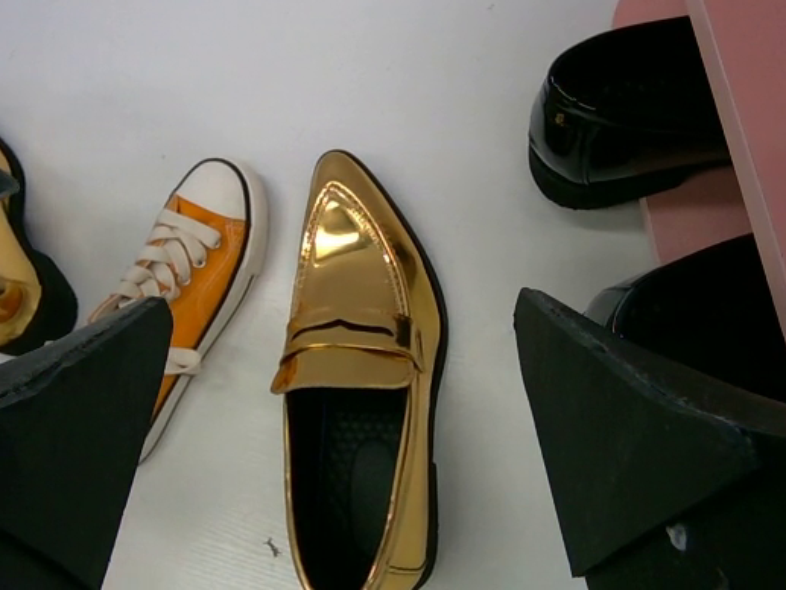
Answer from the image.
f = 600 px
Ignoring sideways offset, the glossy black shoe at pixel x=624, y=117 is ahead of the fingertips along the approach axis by 160 mm.
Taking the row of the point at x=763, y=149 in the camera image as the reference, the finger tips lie below it.
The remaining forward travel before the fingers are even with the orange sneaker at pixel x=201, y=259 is 176 mm.
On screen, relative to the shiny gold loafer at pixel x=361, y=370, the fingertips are higher.
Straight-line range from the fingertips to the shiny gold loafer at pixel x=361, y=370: 194 mm.
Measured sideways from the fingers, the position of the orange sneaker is 107 mm left.
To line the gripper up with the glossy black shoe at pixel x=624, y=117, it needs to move 141 mm right.
